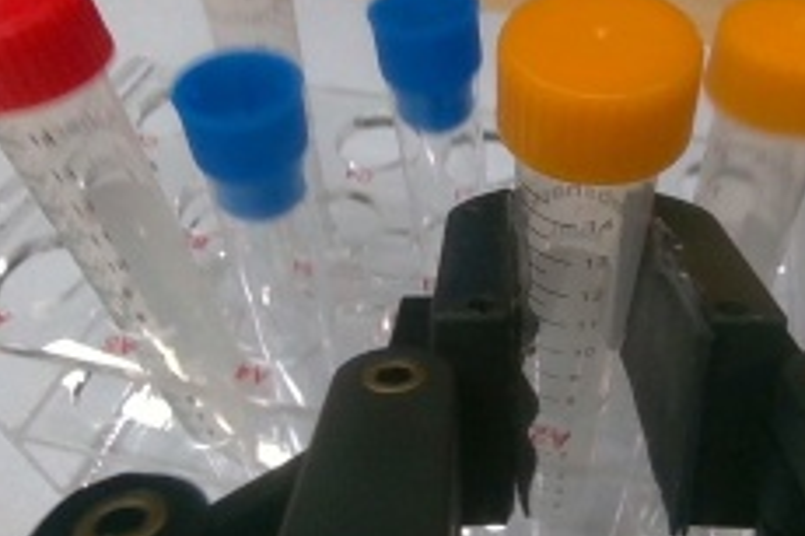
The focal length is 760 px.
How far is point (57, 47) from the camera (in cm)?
9.3
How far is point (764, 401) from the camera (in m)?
0.074
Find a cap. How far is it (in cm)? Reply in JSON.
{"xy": [600, 47], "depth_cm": 6.3}
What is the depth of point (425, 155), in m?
0.125
